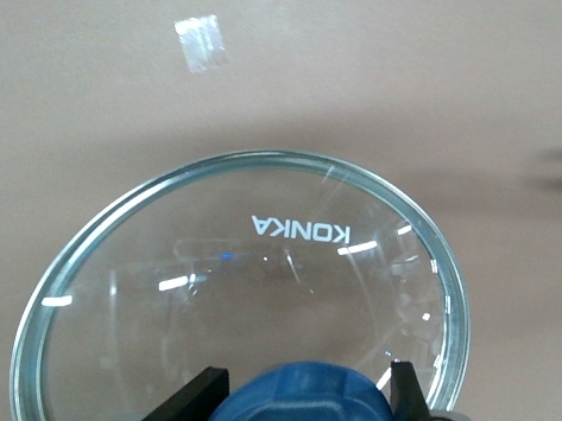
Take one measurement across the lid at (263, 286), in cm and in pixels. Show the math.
True size ≈ 17.1 cm
Edge pixels: (28, 307), (458, 270)
Size in pixels = √((458 - 28)² + (307 - 270)²) = 432 px
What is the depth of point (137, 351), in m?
0.27
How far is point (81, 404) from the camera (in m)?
0.27
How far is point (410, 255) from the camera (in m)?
0.22
